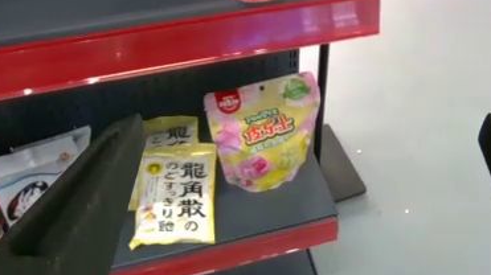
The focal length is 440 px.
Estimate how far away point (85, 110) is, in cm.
80.8
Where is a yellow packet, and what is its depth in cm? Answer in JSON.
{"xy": [172, 192], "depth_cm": 72.8}
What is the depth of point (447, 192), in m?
1.453
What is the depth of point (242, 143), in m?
0.675
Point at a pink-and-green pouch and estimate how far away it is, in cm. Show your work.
Location: (261, 132)
Edges: (217, 146), (313, 124)
Span in pixels = sqrt((313 - 217)^2 + (146 - 124)^2) = 98 px
True span: about 15.7 cm
Distance from the camera = focal length * true span / span in pixels = 440 * 15.7 / 98 = 70.5 cm
